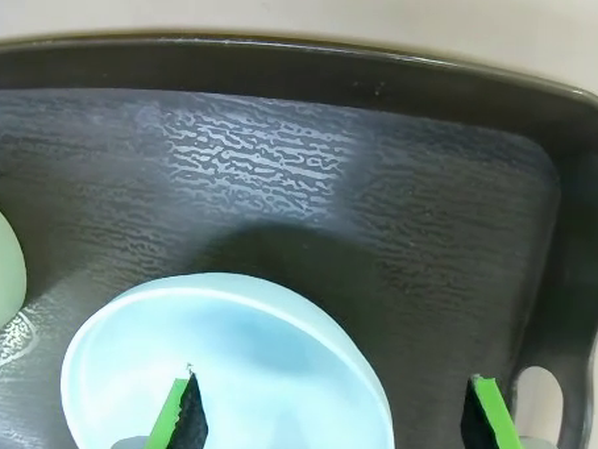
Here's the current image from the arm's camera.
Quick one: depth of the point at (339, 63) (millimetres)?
133

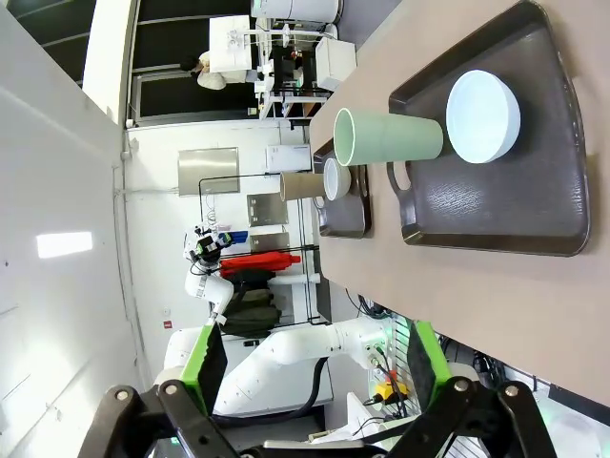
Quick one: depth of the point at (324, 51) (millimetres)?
3230

